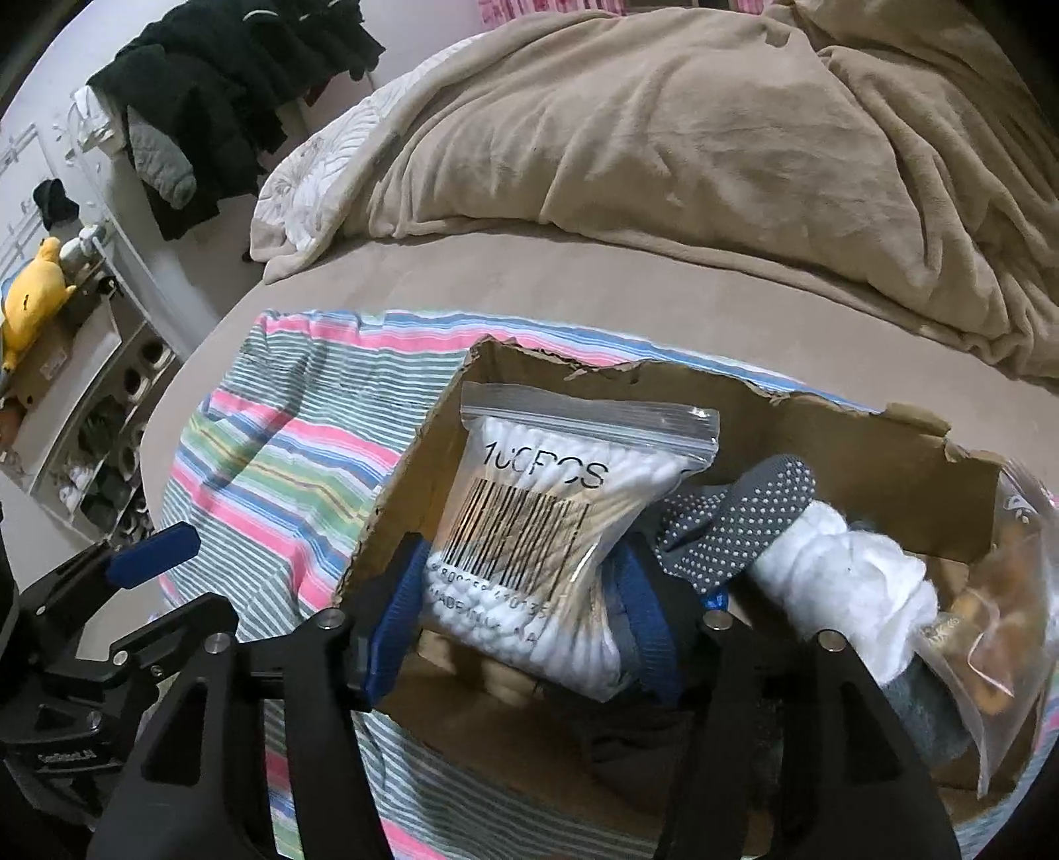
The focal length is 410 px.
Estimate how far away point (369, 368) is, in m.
0.269
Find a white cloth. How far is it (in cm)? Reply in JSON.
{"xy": [832, 577], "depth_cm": 8.1}
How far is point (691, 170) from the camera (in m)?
0.242
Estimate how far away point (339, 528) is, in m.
0.199
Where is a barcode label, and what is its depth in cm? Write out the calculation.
Pixel: (513, 538)
Edge pixels: (497, 584), (527, 489)
Apparent span = √((527 - 497)² + (584 - 489)²) = 100 px
Actual span ≈ 2.6 cm
Depth = focal length × actual span / apparent span = 410 × 2.6 / 100 = 10.7 cm
